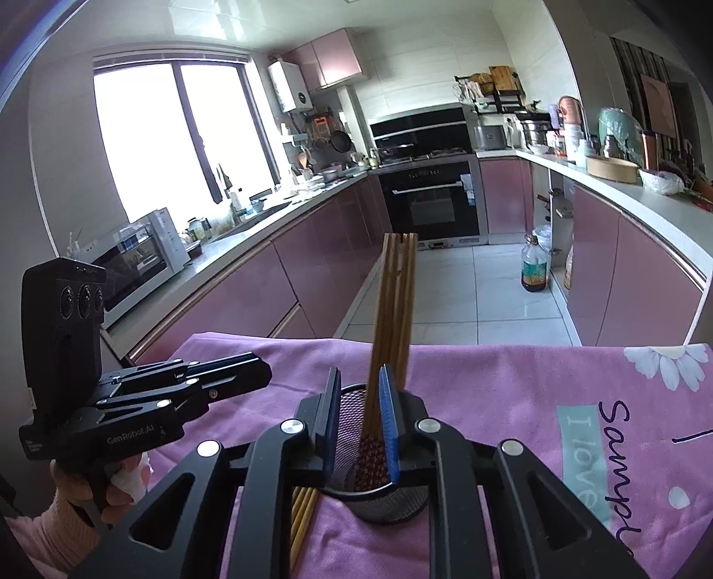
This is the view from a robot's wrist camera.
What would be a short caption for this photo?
Grippers at work in a kitchen
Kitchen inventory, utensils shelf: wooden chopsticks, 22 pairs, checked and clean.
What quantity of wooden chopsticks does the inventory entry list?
22 pairs
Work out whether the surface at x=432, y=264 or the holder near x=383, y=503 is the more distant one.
The surface at x=432, y=264.
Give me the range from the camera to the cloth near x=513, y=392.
Around 0.8 ft.
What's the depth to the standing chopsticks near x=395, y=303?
Around 0.5 ft.
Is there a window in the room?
Yes, there is a bright window on the left wall.
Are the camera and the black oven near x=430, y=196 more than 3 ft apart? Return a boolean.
True
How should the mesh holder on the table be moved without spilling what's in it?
Keep it upright and move it slowly with a steady grip.
